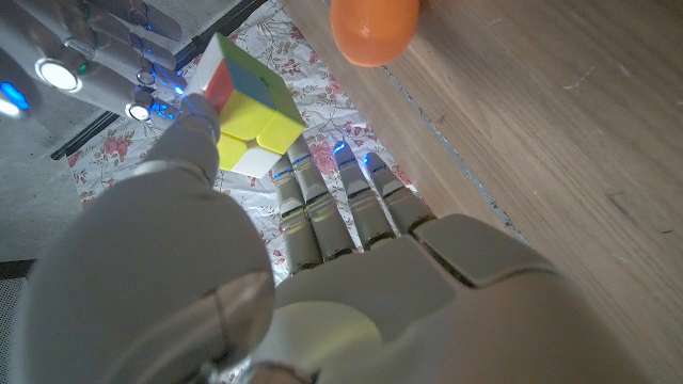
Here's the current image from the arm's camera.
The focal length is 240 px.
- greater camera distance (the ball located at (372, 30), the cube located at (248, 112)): the ball
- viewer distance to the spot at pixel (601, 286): 20.8 cm
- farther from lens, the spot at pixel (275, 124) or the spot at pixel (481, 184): the spot at pixel (481, 184)
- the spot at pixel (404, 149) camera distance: 46.0 cm
